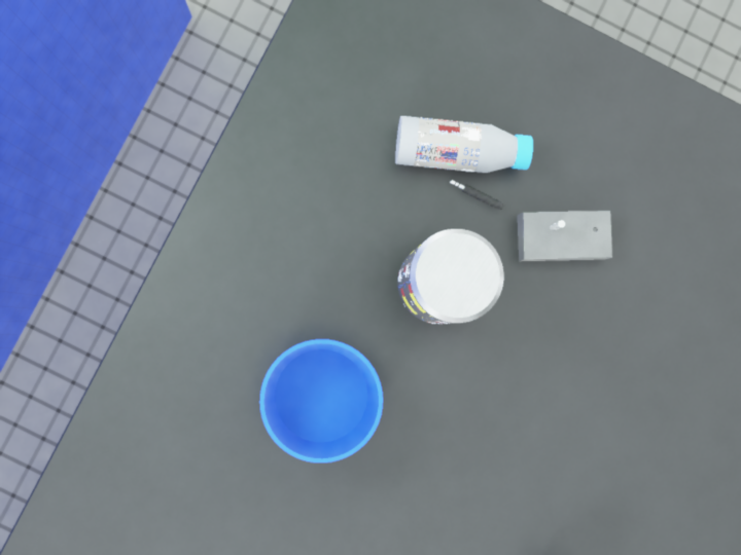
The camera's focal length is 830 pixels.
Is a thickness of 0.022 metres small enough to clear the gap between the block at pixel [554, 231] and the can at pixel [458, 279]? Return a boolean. true
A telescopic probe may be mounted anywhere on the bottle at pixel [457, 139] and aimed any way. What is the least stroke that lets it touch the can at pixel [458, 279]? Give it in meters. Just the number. 0.065
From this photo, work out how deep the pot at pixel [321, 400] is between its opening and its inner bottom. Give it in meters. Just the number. 0.053
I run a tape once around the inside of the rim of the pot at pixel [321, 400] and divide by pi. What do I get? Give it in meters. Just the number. 0.094
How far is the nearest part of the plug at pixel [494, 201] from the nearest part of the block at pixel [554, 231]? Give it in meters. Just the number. 0.016
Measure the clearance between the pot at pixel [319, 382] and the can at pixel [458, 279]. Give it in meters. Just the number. 0.058
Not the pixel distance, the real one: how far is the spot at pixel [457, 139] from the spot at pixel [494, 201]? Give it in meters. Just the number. 0.072
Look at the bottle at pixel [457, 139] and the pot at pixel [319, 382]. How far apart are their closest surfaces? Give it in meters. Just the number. 0.168
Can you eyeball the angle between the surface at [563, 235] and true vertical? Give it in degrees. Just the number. 90
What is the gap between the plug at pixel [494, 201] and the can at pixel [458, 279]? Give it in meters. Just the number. 0.048
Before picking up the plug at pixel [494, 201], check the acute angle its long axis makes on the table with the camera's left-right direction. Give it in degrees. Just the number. 26
